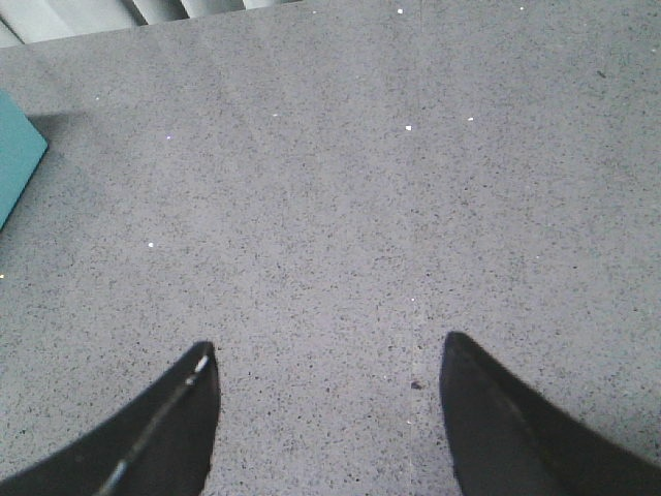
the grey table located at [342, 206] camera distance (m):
0.458
